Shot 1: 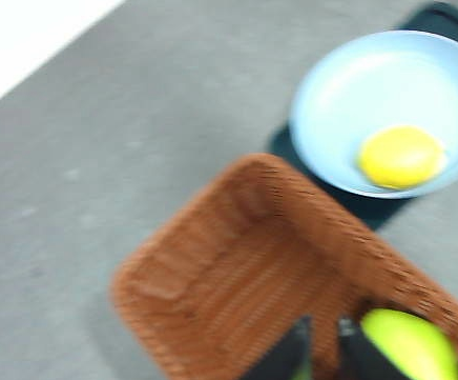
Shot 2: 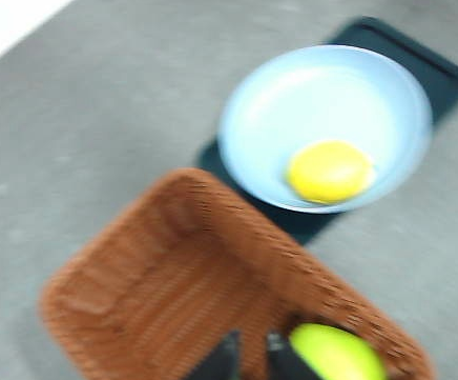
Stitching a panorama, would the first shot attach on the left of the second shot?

Yes.

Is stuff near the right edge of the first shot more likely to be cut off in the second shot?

No.

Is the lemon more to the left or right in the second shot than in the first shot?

Left.

